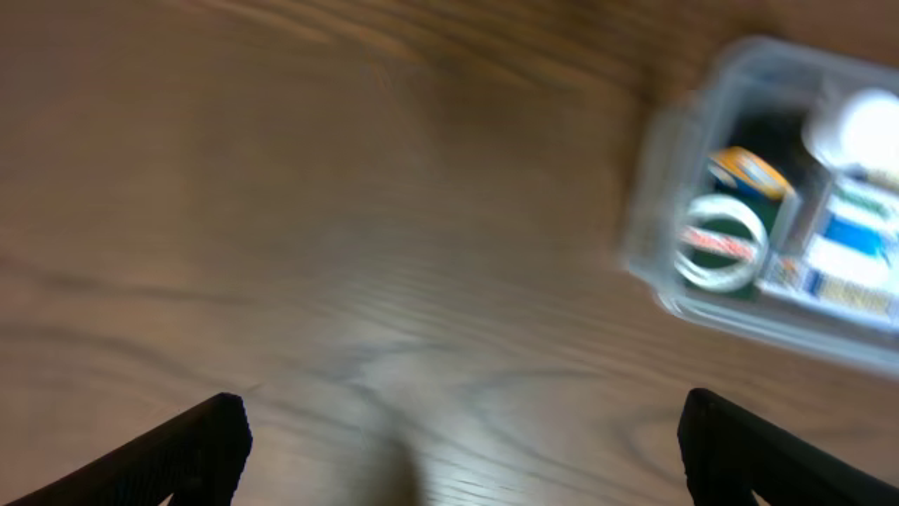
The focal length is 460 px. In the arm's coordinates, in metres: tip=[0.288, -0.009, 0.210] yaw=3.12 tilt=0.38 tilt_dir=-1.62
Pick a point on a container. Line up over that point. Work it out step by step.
Container: at (773, 75)
Where the gripper would land: (447, 279)
Error right in the picture ≈ 0.152 m
Error up in the picture ≈ 0.111 m
Picture right, in the arm's axes = (cos(yaw), sin(yaw)) = (cos(3.12), sin(3.12)) = (-1.000, 0.022)
Picture up, in the arm's axes = (-sin(yaw), cos(yaw)) = (-0.022, -1.000)
Move = error right × picture right + error up × picture up = 0.152 × (-1.000, 0.022) + 0.111 × (-0.022, -1.000) = (-0.154, -0.108) m
Target = tip + move = (0.288, -0.009) + (-0.154, -0.108) = (0.134, -0.117) m
Distance to move = √((-0.154)² + (-0.108)²) = 0.188 m
Lined up already (within 0.02 m)? 0.188 ≥ 0.02, so no
